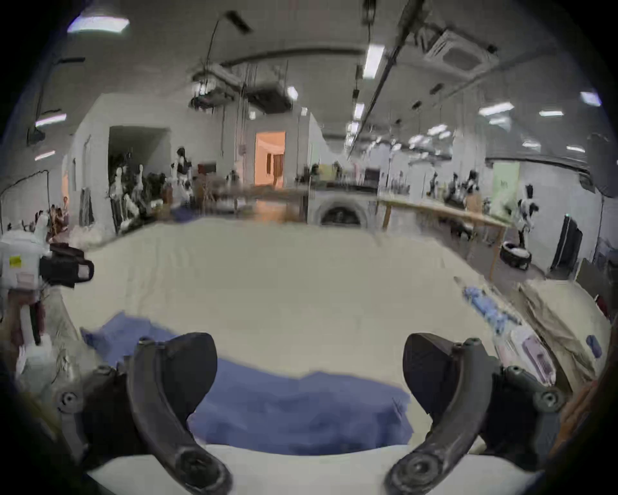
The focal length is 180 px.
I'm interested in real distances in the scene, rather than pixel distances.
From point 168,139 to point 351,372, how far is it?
5.911 m

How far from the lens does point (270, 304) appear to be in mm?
442

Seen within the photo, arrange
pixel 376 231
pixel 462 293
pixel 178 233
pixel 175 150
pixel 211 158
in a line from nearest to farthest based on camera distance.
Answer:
pixel 462 293
pixel 178 233
pixel 376 231
pixel 175 150
pixel 211 158

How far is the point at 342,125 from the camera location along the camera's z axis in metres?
6.783

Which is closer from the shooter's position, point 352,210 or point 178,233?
point 178,233

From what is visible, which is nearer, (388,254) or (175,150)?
(388,254)

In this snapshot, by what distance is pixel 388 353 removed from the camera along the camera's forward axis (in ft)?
1.010

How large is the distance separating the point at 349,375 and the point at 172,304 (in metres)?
0.455

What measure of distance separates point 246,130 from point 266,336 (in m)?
7.225

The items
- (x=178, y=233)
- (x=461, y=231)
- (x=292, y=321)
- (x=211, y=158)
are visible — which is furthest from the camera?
(x=211, y=158)

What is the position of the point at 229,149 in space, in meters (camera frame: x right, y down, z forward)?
(-2.731, -3.372, 5.352)

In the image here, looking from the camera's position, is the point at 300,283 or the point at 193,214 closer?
the point at 300,283

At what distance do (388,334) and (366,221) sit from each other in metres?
1.292

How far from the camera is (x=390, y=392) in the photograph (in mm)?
227

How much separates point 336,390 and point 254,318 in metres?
0.237

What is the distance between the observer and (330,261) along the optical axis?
0.684 metres

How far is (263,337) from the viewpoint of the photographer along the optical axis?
13.41 inches

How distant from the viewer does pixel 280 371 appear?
27.1 centimetres

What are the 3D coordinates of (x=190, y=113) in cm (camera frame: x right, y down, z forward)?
(-355.0, -399.0, 372.3)

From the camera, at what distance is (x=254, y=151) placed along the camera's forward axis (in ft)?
19.580

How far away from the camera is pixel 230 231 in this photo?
953 mm

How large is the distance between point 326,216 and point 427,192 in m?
6.209

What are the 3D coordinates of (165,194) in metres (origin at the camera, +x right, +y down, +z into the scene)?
(-3.817, -1.416, 3.768)
